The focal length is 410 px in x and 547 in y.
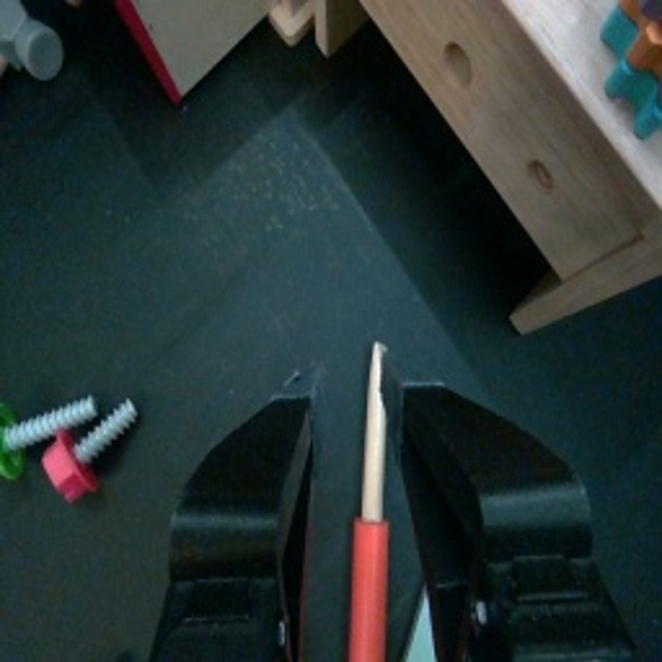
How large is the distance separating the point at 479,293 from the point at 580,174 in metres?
0.10

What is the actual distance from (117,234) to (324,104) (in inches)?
6.09

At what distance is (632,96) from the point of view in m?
0.13

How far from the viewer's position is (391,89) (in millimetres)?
279

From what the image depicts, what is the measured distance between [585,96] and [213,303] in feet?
0.69

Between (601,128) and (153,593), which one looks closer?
(601,128)

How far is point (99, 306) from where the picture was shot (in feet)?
0.86

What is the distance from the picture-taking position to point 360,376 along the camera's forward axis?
25.0 centimetres

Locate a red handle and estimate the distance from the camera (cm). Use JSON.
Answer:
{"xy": [371, 580], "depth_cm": 22.1}

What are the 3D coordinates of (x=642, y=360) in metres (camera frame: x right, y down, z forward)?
(0.190, 0.013, 0.244)

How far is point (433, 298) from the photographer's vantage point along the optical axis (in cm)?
25.5

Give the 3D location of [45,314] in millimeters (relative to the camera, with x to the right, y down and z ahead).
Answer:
(-187, -9, 263)

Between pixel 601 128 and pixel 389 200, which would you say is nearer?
pixel 601 128

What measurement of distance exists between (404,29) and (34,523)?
0.30m

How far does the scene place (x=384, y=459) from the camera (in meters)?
0.23

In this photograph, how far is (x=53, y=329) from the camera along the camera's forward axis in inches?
10.29

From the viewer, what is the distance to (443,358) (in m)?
0.25
